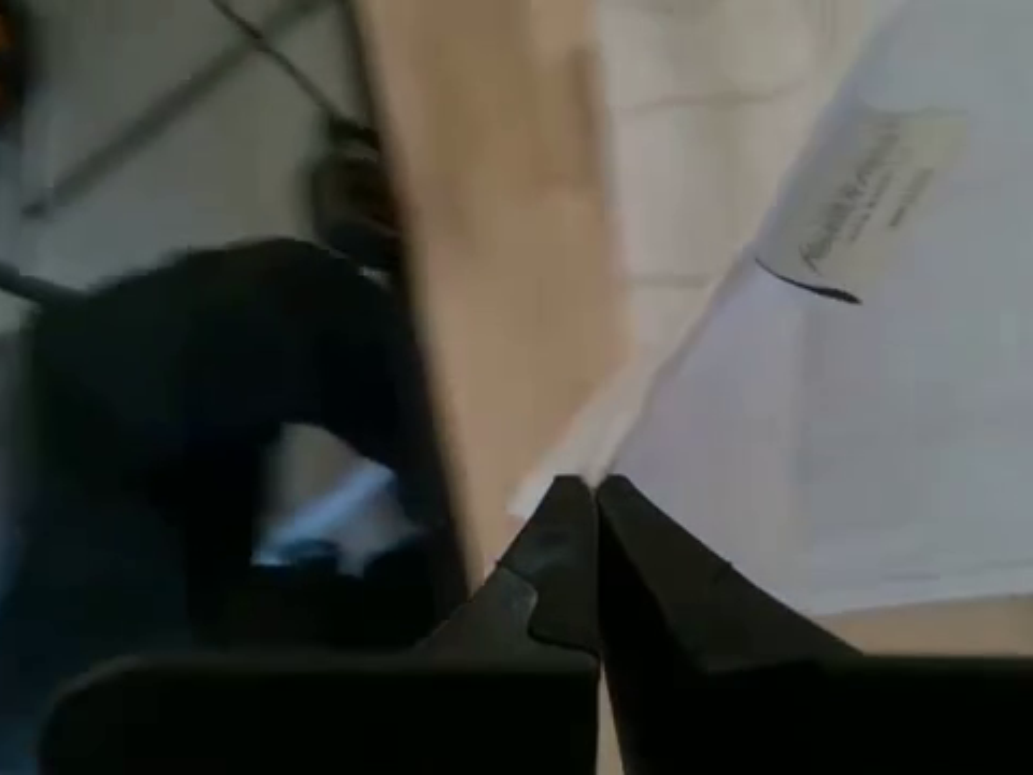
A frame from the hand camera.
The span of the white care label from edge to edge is 4 centimeters.
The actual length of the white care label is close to 7 centimeters.
